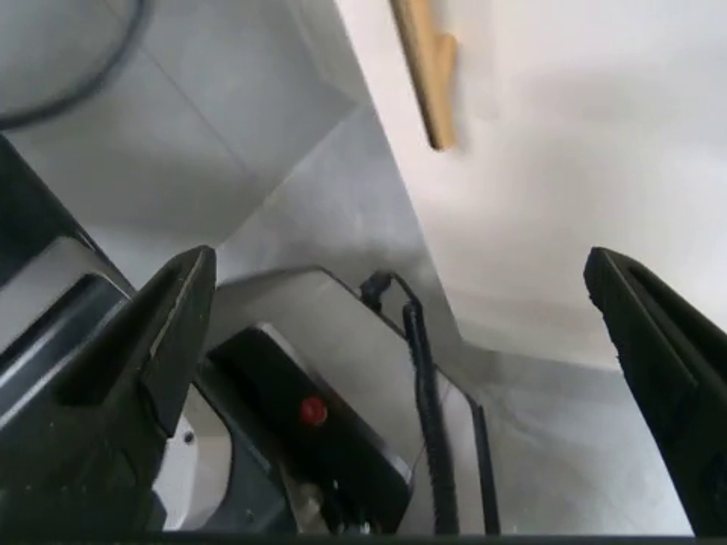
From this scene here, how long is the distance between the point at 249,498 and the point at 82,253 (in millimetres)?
313

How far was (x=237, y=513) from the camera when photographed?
38.9 centimetres

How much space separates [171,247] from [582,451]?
0.830 m

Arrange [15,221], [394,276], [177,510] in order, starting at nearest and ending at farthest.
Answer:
[177,510], [15,221], [394,276]

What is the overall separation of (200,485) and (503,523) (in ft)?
1.542

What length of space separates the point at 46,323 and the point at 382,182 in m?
0.596

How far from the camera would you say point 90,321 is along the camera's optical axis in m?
0.470

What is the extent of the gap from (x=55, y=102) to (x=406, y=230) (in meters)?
0.571

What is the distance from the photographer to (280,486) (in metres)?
0.397

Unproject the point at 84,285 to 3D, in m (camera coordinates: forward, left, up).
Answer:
(0.491, 0.277, -0.013)

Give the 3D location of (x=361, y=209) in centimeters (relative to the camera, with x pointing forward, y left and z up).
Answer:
(90.7, 0.5, 11.5)

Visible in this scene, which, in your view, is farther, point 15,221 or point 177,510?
point 15,221

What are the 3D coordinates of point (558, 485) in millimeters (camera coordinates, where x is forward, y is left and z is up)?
(676, -267, -292)

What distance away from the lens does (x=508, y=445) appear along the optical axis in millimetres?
709

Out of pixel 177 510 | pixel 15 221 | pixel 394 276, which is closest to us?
pixel 177 510

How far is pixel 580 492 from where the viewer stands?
2.184ft

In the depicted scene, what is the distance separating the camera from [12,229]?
54.1 cm

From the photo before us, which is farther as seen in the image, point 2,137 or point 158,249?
point 158,249

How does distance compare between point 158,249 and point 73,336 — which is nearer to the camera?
point 73,336

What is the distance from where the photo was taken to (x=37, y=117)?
2.342ft

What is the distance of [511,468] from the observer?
2.291 ft

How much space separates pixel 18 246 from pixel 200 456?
328 millimetres

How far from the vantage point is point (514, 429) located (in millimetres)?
714
